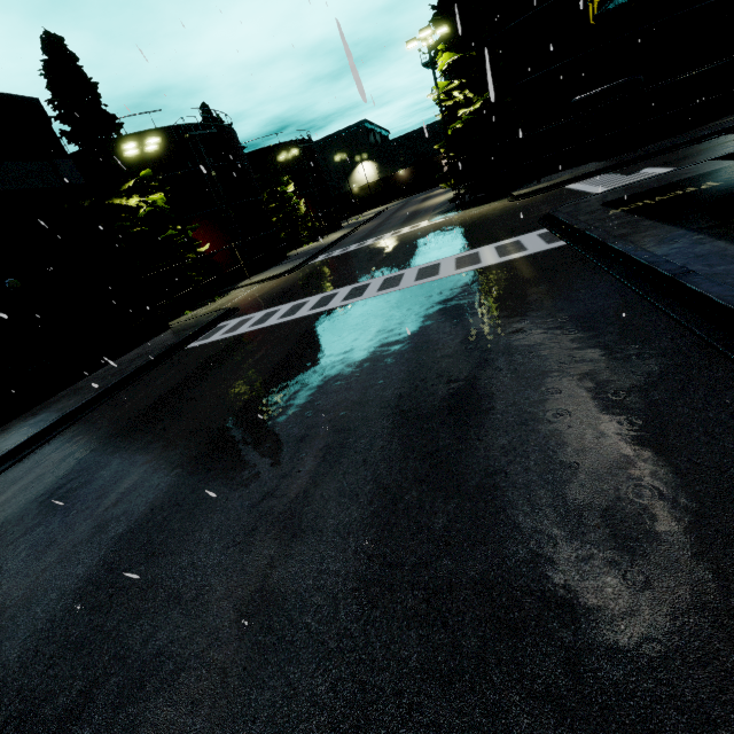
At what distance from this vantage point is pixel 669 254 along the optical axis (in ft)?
22.8

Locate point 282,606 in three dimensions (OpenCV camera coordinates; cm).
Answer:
(-79, 224, 343)

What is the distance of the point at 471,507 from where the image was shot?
12.2 feet

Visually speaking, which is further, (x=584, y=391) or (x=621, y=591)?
(x=584, y=391)

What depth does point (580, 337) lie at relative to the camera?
587 cm

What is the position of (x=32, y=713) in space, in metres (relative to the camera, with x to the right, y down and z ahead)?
(-3.01, 3.13, 3.31)

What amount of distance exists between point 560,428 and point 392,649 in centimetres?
291

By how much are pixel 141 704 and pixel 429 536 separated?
280 cm

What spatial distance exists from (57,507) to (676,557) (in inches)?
349

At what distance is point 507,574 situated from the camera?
3.02 m

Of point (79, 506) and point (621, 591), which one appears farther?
point (79, 506)

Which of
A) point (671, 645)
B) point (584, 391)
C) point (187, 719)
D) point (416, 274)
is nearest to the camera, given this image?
point (671, 645)

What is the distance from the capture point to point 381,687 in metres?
2.62

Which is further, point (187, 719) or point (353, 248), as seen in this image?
point (353, 248)

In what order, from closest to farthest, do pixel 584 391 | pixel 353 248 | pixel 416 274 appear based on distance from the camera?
pixel 584 391
pixel 416 274
pixel 353 248

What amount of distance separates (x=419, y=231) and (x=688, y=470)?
74.5 feet

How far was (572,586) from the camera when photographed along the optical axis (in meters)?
2.78

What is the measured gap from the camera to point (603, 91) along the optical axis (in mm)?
21844

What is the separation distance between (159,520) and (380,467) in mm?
3316

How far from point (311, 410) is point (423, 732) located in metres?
4.85

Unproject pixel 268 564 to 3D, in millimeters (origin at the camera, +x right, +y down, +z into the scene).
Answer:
(-1046, 2110, 3914)

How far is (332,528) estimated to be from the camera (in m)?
4.07

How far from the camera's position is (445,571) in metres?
3.21
